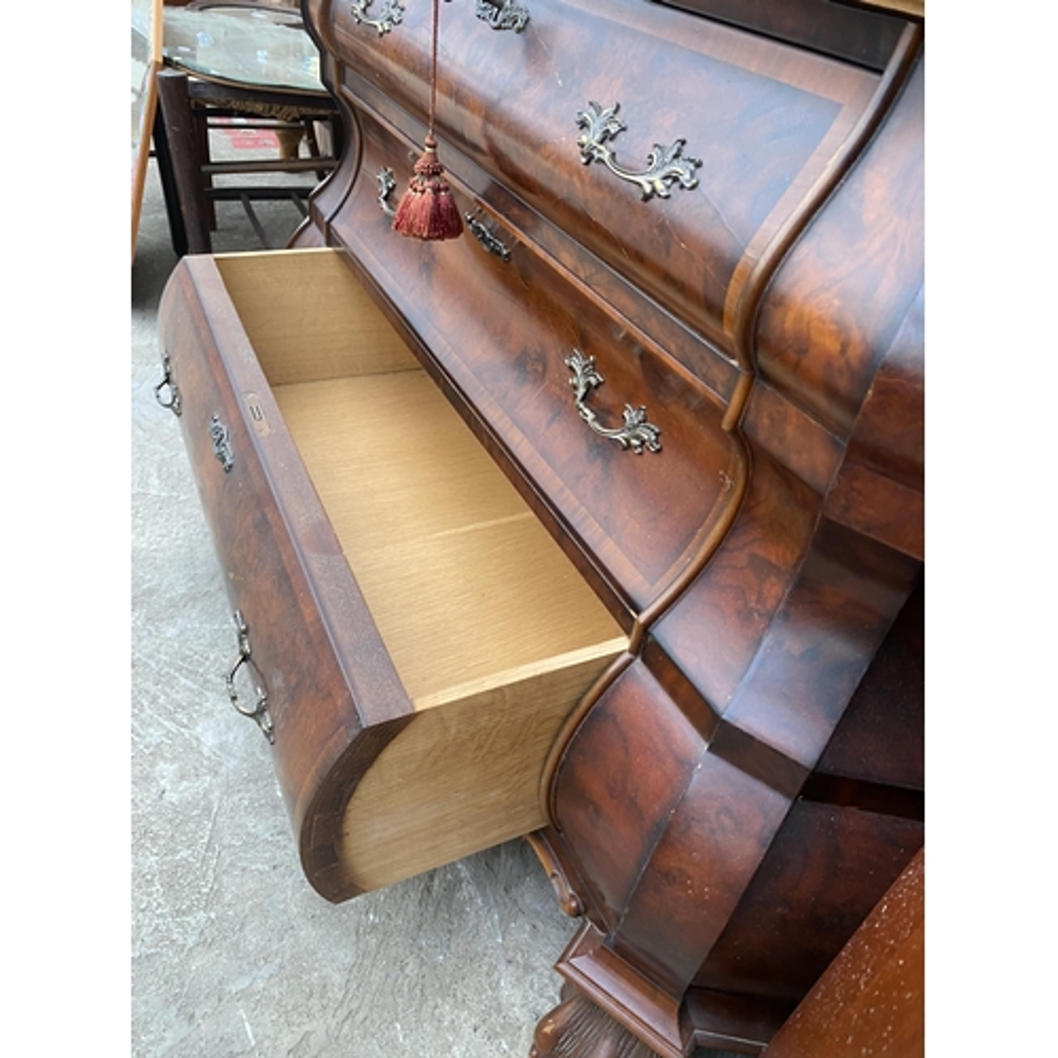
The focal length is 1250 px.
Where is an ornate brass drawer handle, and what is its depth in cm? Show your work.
Pixel: (254, 671)
Endpoints: (235, 612), (269, 741)
Size in the image = sqrt((269 - 235)^2 + (741 - 612)^2) = 133 px
True size: about 11.0 cm
Depth = focal length * true size / size in the image = 1250 * 11.0 / 133 = 103.4 cm
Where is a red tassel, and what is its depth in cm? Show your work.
Pixel: (428, 202)
Endpoints: (428, 134), (428, 238)
Size in the image = 238 - 134 = 104 px
True size: about 8.8 cm
Depth = focal length * true size / size in the image = 1250 * 8.8 / 104 = 105.8 cm
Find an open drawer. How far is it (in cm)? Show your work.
Pixel: (369, 574)
Endpoints: (248, 257), (477, 847)
Size in the image = sqrt((477 - 248)^2 + (847 - 257)^2) = 633 px
True size: about 57.1 cm
Depth = focal length * true size / size in the image = 1250 * 57.1 / 633 = 112.8 cm
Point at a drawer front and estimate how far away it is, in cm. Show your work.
Pixel: (536, 388)
Endpoints: (358, 108), (697, 549)
Size in the image = sqrt((697 - 358)^2 + (549 - 108)^2) = 556 px
True size: about 47.2 cm
Depth = focal length * true size / size in the image = 1250 * 47.2 / 556 = 106.1 cm
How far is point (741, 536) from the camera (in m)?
0.90
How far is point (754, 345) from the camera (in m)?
0.80
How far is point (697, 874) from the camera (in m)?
0.89
